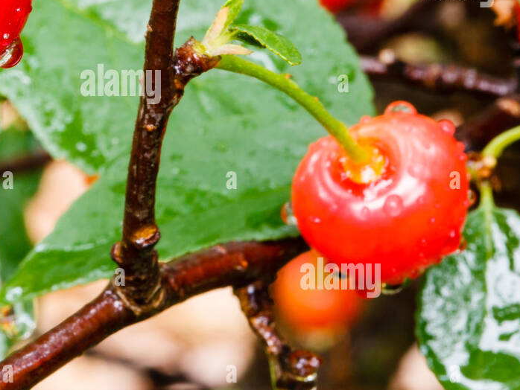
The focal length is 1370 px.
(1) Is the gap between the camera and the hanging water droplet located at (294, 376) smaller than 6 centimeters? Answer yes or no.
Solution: no
